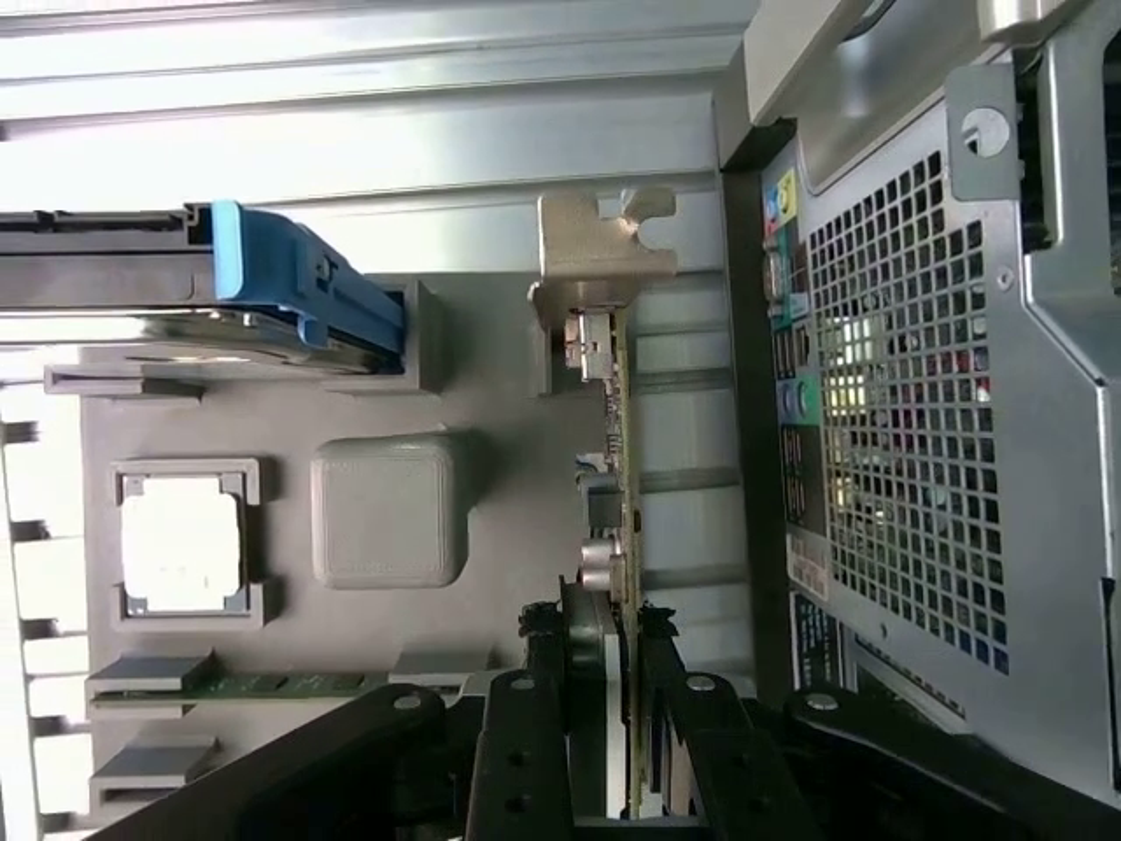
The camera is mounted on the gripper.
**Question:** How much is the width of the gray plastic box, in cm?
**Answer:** 2.9 centimeters.

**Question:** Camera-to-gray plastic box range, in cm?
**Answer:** 13.1 centimeters.

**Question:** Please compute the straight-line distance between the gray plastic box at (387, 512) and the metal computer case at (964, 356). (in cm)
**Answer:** 12.3 centimeters.

